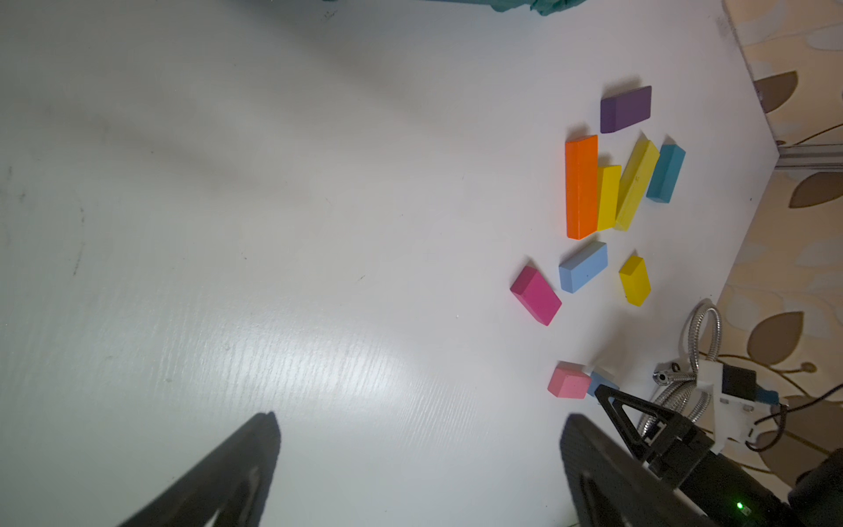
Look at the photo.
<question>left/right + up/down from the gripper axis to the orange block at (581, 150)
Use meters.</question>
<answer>right by 0.146 m / up by 0.052 m</answer>
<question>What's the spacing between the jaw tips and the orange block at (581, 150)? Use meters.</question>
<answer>approx. 0.269 m</answer>
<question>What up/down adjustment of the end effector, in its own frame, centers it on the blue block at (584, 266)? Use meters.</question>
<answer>down by 0.055 m</answer>
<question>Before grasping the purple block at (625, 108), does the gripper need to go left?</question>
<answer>no</answer>
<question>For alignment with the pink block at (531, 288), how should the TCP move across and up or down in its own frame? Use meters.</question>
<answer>right by 0.105 m / down by 0.058 m</answer>
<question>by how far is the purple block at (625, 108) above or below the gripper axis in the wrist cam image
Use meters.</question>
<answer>up by 0.084 m</answer>
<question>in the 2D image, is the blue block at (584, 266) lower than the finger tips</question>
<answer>no</answer>
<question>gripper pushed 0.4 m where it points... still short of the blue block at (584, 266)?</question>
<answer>no</answer>
